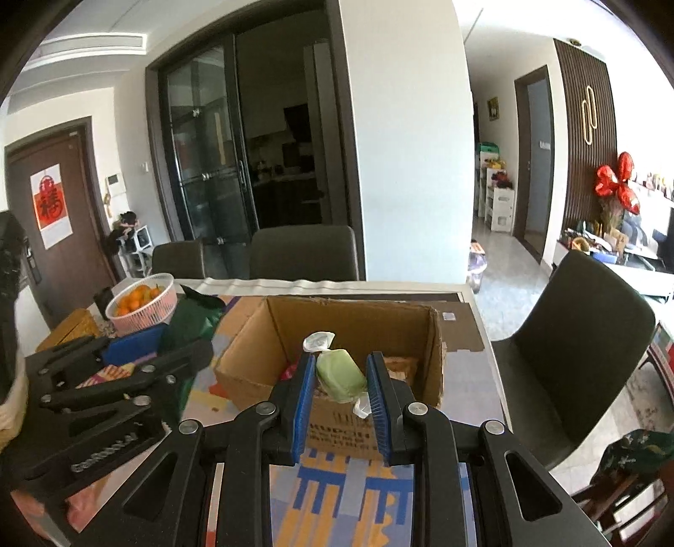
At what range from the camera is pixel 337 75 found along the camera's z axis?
97.4 centimetres

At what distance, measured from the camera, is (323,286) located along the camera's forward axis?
2.257 feet

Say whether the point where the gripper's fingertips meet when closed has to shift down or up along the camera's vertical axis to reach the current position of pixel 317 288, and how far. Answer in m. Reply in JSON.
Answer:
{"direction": "up", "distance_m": 0.041}

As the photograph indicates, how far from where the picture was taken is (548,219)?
73.67 inches

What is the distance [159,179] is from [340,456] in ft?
7.011

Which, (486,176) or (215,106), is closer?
(215,106)

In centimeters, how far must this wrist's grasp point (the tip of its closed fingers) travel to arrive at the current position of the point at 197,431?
8.2

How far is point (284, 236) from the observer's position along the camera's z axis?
32.39 inches

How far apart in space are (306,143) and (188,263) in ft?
7.697

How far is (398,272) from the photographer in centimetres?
147.8

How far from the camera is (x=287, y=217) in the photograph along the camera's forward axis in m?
3.159

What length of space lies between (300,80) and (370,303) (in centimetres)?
220.6

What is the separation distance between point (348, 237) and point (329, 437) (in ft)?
2.004

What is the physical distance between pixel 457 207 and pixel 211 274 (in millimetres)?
1909

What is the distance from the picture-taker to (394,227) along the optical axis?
4.404 feet

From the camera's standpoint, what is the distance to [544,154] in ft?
7.116

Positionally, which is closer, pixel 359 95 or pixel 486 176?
pixel 359 95

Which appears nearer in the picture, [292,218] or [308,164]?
[308,164]

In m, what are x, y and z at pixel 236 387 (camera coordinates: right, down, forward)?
(-0.110, 0.104, 0.246)

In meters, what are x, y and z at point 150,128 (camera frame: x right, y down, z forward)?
(-1.455, -1.234, 1.285)

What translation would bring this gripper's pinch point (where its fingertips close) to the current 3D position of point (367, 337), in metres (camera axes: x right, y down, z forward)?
(0.035, 0.028, 0.221)

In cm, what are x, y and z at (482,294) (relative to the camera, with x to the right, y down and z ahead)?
(111.9, 3.5, 184.4)

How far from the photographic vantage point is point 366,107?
103.6cm

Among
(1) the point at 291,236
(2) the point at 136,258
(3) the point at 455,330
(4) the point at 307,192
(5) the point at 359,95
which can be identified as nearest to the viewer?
(3) the point at 455,330

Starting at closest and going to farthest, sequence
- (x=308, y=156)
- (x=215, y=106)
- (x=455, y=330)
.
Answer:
(x=455, y=330) < (x=215, y=106) < (x=308, y=156)

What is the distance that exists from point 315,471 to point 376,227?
125.0cm

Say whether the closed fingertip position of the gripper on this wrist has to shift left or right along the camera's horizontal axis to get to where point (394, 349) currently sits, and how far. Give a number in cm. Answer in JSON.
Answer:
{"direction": "right", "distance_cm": 7.4}
